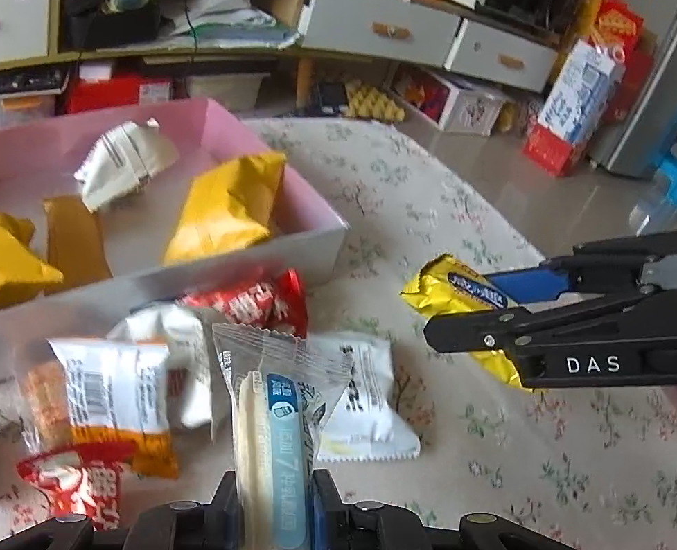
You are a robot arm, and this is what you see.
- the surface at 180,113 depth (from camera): 40.8 centimetres.
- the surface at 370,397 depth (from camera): 25.9 centimetres.
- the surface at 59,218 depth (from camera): 30.0 centimetres.
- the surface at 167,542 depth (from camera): 7.6 centimetres.
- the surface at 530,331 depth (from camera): 19.5 centimetres.
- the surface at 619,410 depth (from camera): 34.2 centimetres.
